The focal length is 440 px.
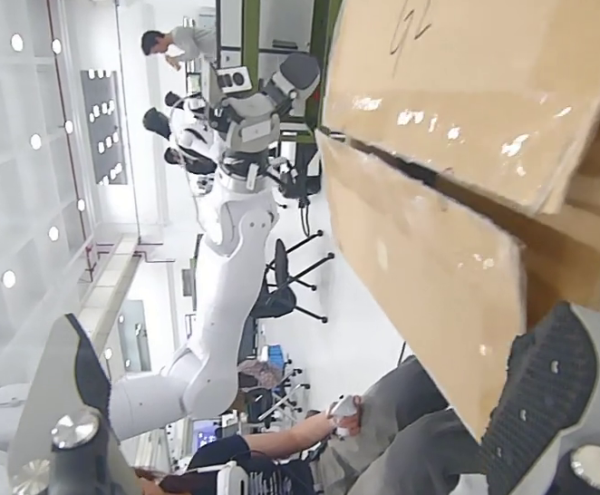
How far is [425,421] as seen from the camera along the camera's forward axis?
88.0 cm

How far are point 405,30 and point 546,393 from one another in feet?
0.773

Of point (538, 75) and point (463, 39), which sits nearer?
point (538, 75)

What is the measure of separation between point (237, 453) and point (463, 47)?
1.165 m

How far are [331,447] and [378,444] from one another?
163 mm

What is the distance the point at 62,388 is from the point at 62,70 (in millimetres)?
7963

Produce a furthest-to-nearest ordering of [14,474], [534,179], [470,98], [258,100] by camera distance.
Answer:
[258,100]
[470,98]
[534,179]
[14,474]

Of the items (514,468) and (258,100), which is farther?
(258,100)

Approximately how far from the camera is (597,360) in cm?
7.5

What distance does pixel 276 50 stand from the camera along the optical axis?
77.06 inches

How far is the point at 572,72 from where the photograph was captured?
0.132 m

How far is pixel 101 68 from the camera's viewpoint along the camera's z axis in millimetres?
6657

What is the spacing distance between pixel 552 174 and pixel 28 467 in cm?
15.3

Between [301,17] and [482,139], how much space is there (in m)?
1.896

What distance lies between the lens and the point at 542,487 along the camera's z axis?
2.65 inches

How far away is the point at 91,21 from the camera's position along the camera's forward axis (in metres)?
6.517

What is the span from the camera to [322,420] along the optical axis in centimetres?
112.8

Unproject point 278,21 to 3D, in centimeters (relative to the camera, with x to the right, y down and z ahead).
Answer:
(-9.7, -92.0, 184.9)

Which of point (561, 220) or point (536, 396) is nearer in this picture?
point (536, 396)

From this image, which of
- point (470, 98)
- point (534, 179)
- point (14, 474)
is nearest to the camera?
point (14, 474)

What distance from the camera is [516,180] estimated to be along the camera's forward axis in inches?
5.77

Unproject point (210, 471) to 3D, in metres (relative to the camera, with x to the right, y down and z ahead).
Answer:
(-0.237, 0.575, 1.052)

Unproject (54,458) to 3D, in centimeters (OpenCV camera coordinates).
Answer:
(-4.5, 3.8, 7.4)
